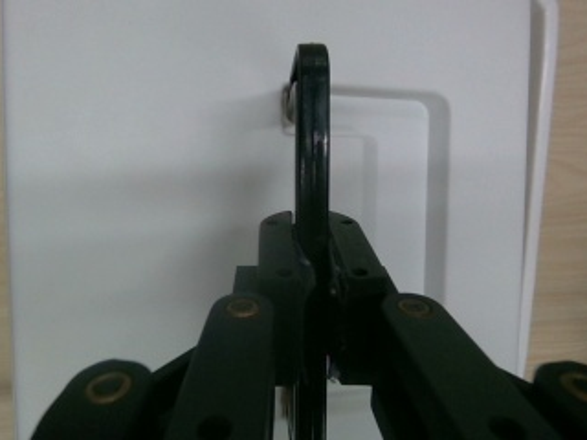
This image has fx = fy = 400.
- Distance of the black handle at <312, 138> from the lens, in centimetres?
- 9 cm
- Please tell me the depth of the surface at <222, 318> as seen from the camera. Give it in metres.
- 0.07 m
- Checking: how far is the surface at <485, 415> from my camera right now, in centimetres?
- 5 cm
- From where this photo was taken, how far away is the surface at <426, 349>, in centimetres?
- 6 cm
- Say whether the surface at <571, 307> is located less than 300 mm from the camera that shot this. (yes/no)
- no
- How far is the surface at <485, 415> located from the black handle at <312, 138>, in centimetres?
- 6 cm
